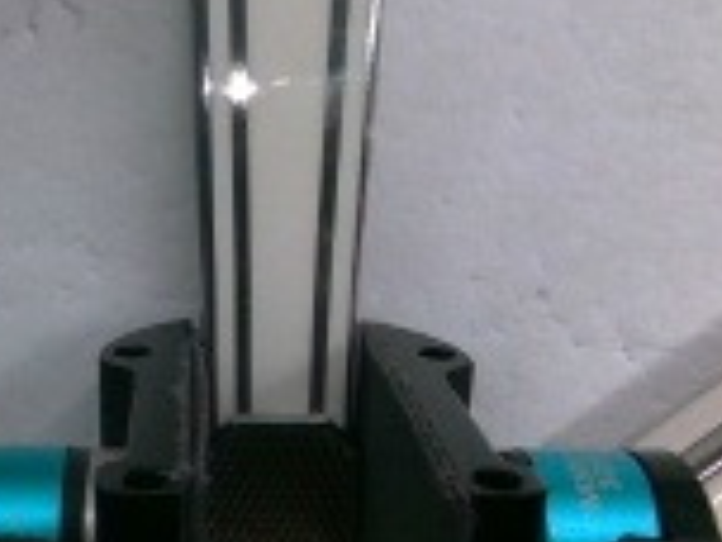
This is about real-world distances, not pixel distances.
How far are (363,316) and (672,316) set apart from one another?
0.033 meters

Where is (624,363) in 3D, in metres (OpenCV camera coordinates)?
(0.027, 0.010, 0.116)

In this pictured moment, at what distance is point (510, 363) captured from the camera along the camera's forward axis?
114mm

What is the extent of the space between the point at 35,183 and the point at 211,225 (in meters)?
0.027

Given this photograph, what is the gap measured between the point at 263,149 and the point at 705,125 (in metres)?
0.053

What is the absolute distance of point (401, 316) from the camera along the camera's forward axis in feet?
0.366

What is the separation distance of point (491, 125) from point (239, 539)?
50 millimetres

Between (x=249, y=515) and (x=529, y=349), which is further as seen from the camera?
(x=529, y=349)

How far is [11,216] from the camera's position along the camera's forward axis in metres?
0.104

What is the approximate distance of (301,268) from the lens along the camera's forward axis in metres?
0.089

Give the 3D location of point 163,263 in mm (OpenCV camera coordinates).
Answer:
(-21, -1, 107)

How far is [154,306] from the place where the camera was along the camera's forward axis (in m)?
0.107

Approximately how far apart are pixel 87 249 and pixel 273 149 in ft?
0.096

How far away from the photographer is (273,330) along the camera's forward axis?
0.089 meters

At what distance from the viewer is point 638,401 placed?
117 millimetres

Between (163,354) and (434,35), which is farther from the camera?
(434,35)

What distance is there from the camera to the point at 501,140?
113 millimetres

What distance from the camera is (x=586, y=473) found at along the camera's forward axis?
7.5cm

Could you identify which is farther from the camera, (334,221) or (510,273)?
(510,273)

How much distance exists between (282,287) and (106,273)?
0.086 ft

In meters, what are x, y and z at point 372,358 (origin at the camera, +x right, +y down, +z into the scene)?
(0.001, 0.008, 0.089)
